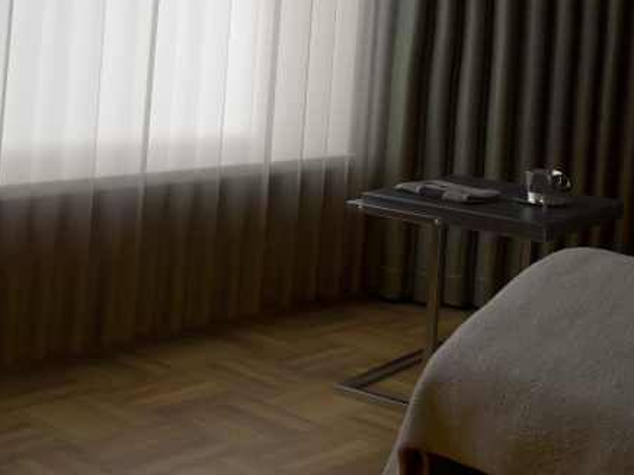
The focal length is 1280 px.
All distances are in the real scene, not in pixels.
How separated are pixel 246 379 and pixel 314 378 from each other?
0.60 ft

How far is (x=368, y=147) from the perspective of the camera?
4182 millimetres

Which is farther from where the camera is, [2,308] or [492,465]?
[2,308]

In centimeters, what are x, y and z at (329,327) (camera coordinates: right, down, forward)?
(4, 27, 400)

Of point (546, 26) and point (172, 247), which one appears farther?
point (546, 26)

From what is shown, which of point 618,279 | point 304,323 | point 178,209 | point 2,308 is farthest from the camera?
point 304,323

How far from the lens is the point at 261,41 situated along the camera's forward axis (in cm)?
377

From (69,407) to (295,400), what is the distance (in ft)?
1.80

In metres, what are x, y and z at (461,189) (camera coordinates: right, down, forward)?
(0.37, -0.12, 3.33)

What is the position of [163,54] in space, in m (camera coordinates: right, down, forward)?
(-0.42, -0.50, 3.54)

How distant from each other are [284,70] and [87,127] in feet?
2.47

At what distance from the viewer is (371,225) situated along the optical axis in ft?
14.2

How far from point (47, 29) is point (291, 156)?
37.8 inches

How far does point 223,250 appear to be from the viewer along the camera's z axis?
3.86 meters

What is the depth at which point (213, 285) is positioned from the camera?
3.87 m

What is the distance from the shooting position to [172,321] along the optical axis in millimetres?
3736

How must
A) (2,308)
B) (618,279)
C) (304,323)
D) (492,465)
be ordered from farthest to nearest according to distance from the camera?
(304,323) > (2,308) > (618,279) > (492,465)

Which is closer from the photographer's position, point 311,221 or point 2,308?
point 2,308

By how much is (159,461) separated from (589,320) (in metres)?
1.00

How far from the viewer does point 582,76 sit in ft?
13.7

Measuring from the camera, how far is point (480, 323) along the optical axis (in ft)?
8.47

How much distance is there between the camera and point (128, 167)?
11.5 feet

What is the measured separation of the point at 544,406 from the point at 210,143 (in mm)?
1634
